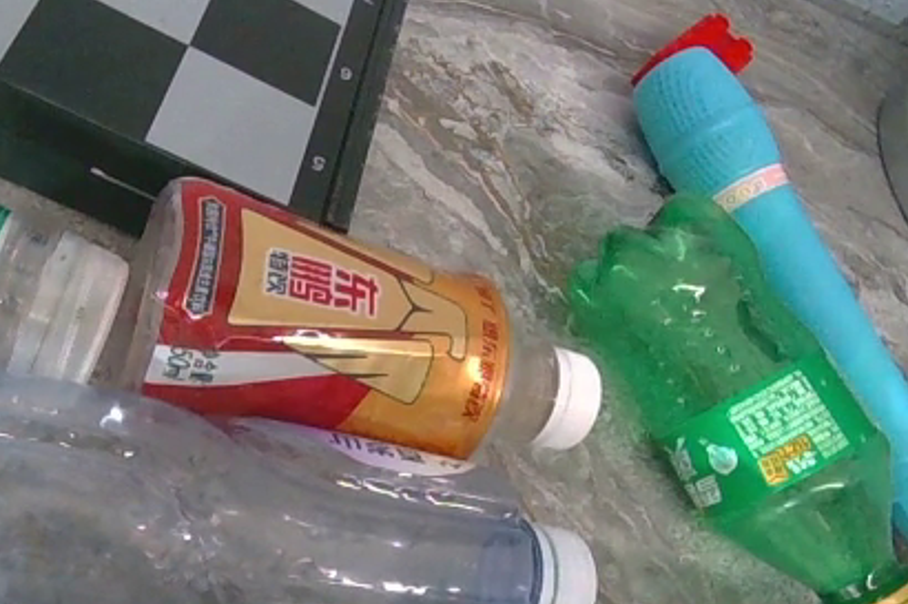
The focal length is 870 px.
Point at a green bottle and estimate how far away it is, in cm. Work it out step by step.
Position in the image: (751, 414)
Edges: (689, 492), (843, 384)
Span in pixels = √((843 − 689)² + (492 − 384)²) = 188 px
Actual span ≈ 5.7 cm
Distance = focal length × actual span / span in pixels = 870 × 5.7 / 188 = 26.4 cm
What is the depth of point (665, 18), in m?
0.44
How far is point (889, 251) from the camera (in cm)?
43.8
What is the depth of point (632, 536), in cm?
29.1
